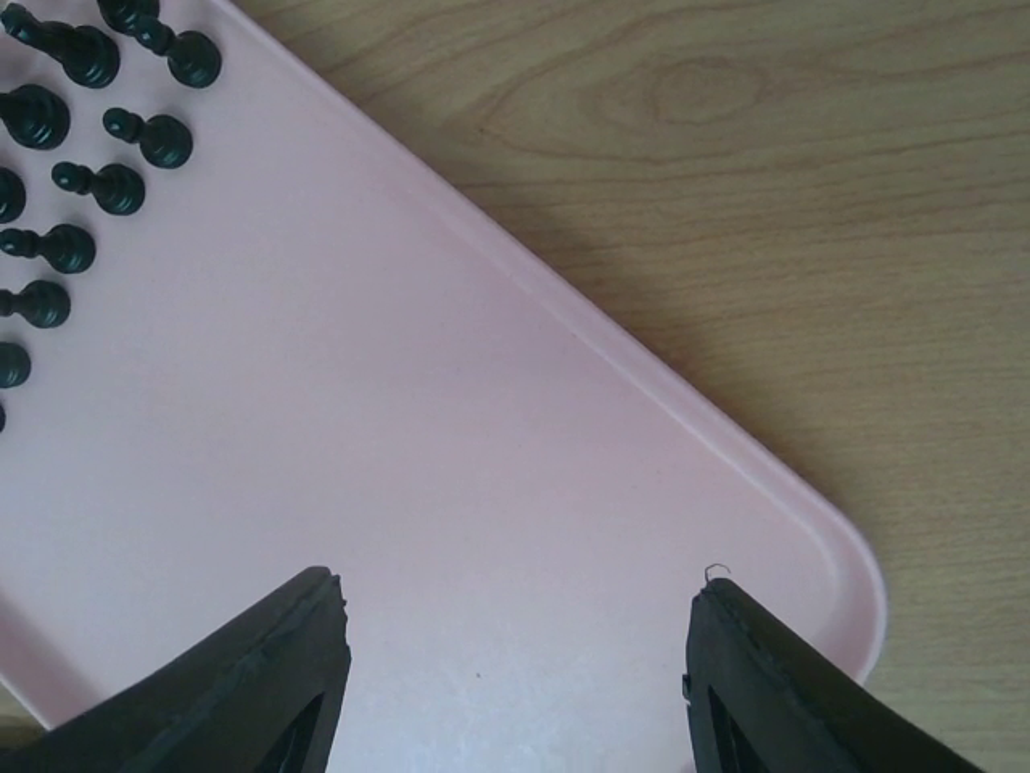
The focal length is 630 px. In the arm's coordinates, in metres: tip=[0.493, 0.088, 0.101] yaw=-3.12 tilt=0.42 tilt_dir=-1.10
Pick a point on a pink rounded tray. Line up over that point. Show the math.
Pink rounded tray: at (313, 363)
Going straight down, the gripper lands at: (583, 485)
Error right in the image ≈ -0.082 m
Error up in the image ≈ 0.033 m
Image right, in the arm's axes = (cos(yaw), sin(yaw)) = (cos(-3.12), sin(-3.12)) = (-1.000, -0.022)
Image up, in the arm's axes = (-sin(yaw), cos(yaw)) = (0.022, -1.000)
Move = error right × image right + error up × image up = -0.082 × (-1.000, -0.022) + 0.033 × (0.022, -1.000) = (0.083, -0.031) m
New position = tip + move = (0.493, 0.088) + (0.083, -0.031) = (0.576, 0.057) m
Length of the move = √(0.083² + (-0.031)²) = 0.089 m
Lined up before moving (within 0.02 m)? 0.089 ≥ 0.02, so no
